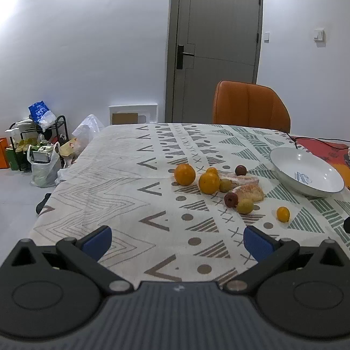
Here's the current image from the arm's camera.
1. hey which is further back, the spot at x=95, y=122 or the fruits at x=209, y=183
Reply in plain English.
In terms of distance to the camera, between the spot at x=95, y=122 and the fruits at x=209, y=183 the larger belongs to the spot at x=95, y=122.
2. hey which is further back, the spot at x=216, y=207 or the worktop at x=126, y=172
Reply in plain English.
In terms of distance to the camera, between the spot at x=216, y=207 and the worktop at x=126, y=172 the larger belongs to the worktop at x=126, y=172.
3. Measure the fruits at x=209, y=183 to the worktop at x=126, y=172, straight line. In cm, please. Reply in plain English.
The actual distance between the fruits at x=209, y=183 and the worktop at x=126, y=172 is close to 16.8 cm.
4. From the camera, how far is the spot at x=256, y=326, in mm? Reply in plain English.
The spot at x=256, y=326 appears at a camera distance of 39 mm.
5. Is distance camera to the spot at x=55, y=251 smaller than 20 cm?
yes
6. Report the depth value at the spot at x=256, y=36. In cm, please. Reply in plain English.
The spot at x=256, y=36 has a depth from the camera of 147.7 cm.
